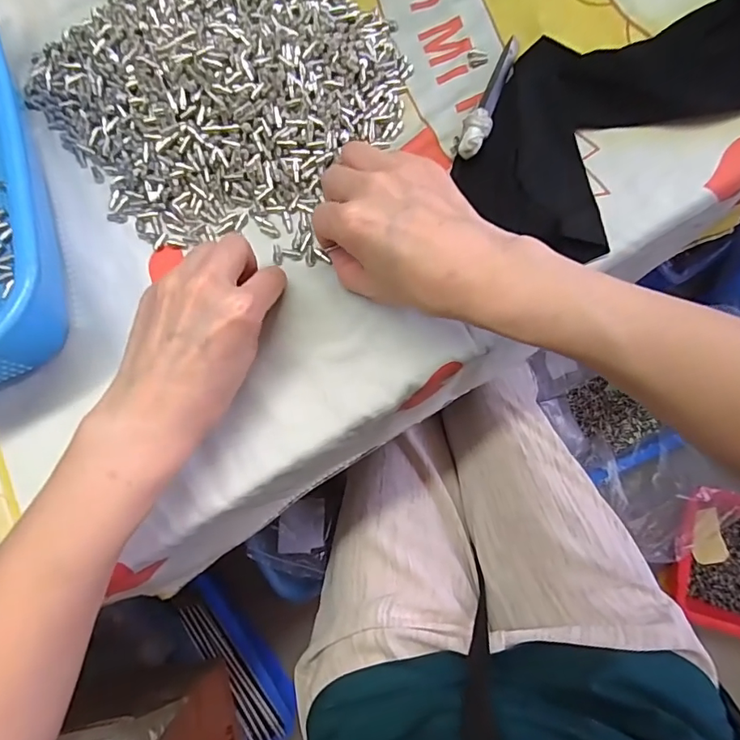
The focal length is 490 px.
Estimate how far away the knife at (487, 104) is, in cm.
32.2
